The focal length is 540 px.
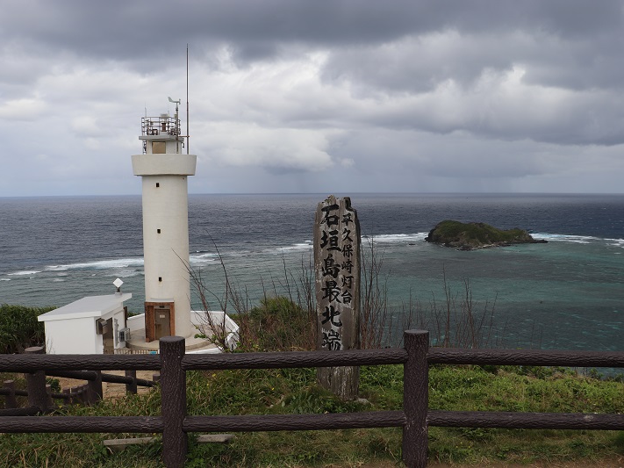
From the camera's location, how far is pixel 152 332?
684 inches

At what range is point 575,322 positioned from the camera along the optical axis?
2517 cm

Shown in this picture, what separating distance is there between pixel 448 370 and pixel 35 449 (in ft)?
17.4

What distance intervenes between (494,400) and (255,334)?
3.02 m

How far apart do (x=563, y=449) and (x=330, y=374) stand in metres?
2.18

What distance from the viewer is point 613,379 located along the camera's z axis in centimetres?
996

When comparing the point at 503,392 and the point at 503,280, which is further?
the point at 503,280

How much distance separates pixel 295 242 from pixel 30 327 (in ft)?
141

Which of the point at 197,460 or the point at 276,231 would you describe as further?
the point at 276,231

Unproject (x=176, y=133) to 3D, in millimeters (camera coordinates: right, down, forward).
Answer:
(-4334, -3235, 17292)

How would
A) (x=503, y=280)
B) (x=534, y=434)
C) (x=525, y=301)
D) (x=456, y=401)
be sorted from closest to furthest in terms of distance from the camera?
(x=534, y=434) < (x=456, y=401) < (x=525, y=301) < (x=503, y=280)

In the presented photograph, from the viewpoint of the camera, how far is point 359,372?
235 inches

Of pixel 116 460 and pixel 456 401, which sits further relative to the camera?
pixel 456 401

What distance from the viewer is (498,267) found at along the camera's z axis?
4149cm

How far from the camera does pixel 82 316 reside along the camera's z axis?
15514 mm

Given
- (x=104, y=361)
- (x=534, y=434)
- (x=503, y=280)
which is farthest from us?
(x=503, y=280)

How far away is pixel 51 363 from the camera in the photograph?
388cm

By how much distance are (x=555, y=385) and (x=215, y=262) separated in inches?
1585

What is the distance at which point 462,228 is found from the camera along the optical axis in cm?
5764

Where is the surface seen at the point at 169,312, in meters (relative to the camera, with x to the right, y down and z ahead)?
(-4.46, 2.45, 16.92)

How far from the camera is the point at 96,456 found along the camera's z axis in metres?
4.05

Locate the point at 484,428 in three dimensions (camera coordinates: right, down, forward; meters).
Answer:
(1.51, 1.70, 4.75)

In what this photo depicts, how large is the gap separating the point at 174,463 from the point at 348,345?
2.14 metres
